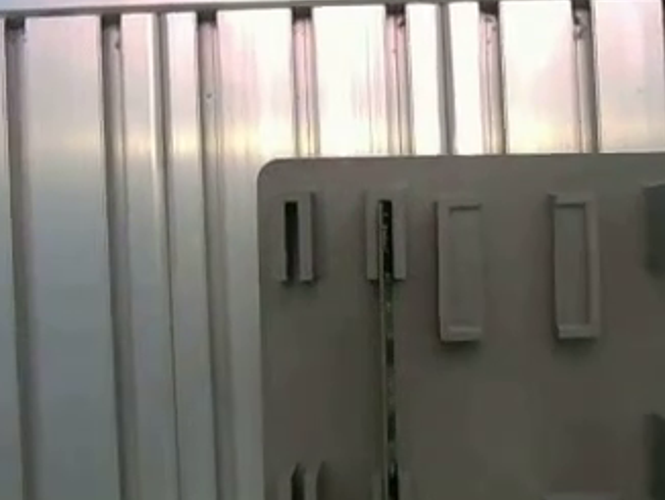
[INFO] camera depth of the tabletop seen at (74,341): 34.7 cm
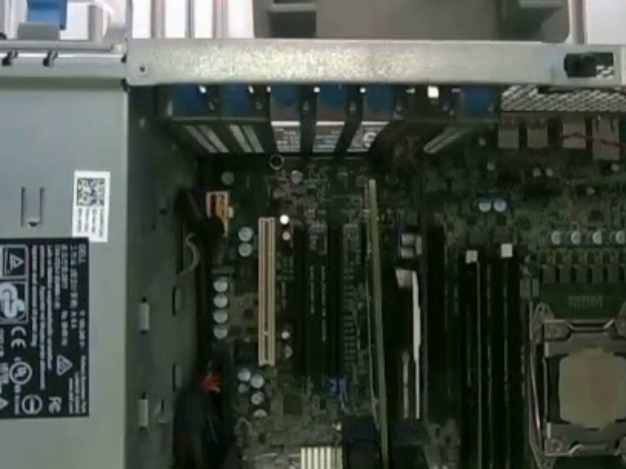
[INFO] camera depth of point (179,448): 29.8 cm
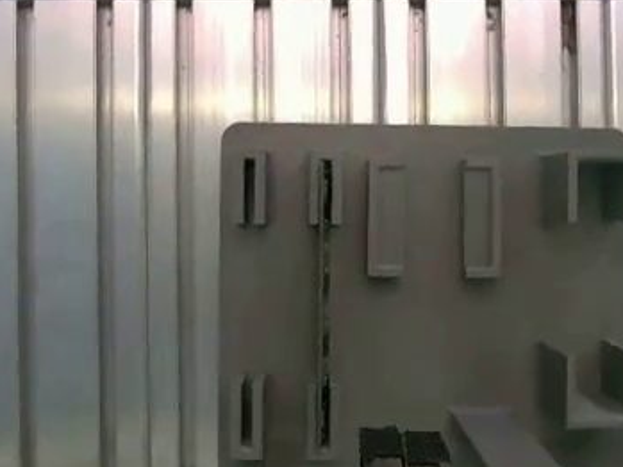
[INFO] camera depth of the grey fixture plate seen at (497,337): 35.3 cm
